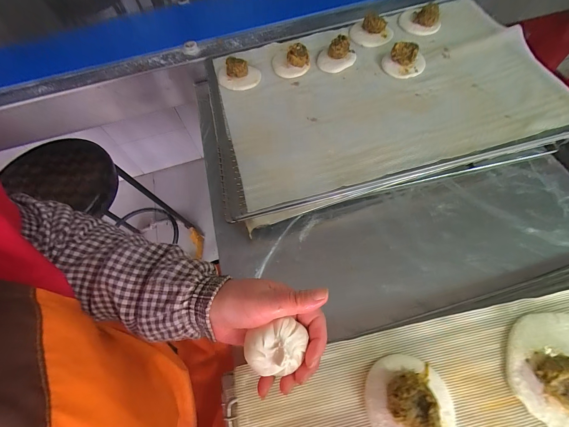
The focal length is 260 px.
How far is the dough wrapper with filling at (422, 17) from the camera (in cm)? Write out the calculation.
Edge pixels: (398, 19), (440, 19)
Real size ≈ 8.9 cm
Size in the image = 440 − 398 = 42 px
Distance = focal length × real size ÷ size in the image = 260 × 8.9 ÷ 42 = 55.1 cm
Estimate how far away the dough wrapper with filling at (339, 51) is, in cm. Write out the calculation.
Edge pixels: (318, 67), (350, 40)
Real size ≈ 8.3 cm
Size in the image = √((350 − 318)² + (67 − 40)²) = 42 px
Distance = focal length × real size ÷ size in the image = 260 × 8.3 ÷ 42 = 51.4 cm
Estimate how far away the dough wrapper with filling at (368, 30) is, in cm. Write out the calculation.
Edge pixels: (353, 42), (384, 19)
Real size ≈ 8.2 cm
Size in the image = √((384 − 353)² + (42 − 19)²) = 39 px
Distance = focal length × real size ÷ size in the image = 260 × 8.2 ÷ 39 = 54.7 cm
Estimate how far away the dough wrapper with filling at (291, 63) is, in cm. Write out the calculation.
Edge pixels: (272, 60), (310, 60)
Real size ≈ 7.6 cm
Size in the image = 310 − 272 = 38 px
Distance = focal length × real size ÷ size in the image = 260 × 7.6 ÷ 38 = 52.0 cm
